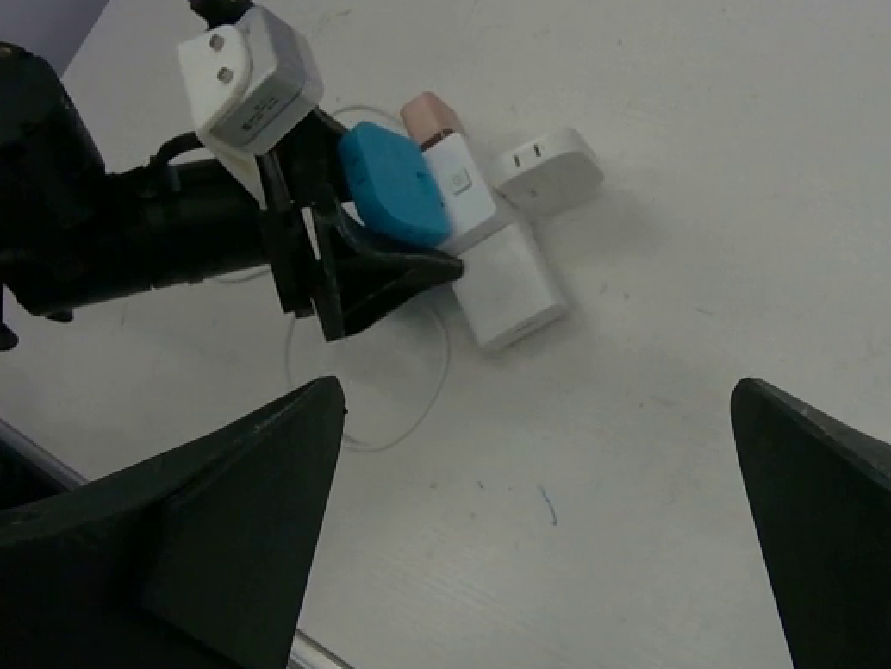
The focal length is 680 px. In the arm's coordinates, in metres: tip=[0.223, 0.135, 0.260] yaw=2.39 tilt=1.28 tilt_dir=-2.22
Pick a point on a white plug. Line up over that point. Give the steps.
White plug: pixel (550, 173)
Going straight down, the gripper lands at: (686, 509)
Offset right in the picture ≈ -0.059 m
Offset up in the picture ≈ 0.190 m
Picture right, in the arm's axes = (cos(yaw), sin(yaw)) = (cos(2.39), sin(2.39)) = (-0.731, 0.683)
Picture up, in the arm's axes = (-sin(yaw), cos(yaw)) = (-0.683, -0.731)
Move = offset right * picture right + offset up * picture up = -0.059 * (-0.731, 0.683) + 0.190 * (-0.683, -0.731) = (-0.087, -0.179) m
Goal = tip + move = (0.223, 0.135) + (-0.087, -0.179) = (0.136, -0.044) m
Length of the move = sqrt((-0.087)^2 + (-0.179)^2) = 0.199 m
Lined up before moving (within 0.02 m)? 0.199 >= 0.02, so no
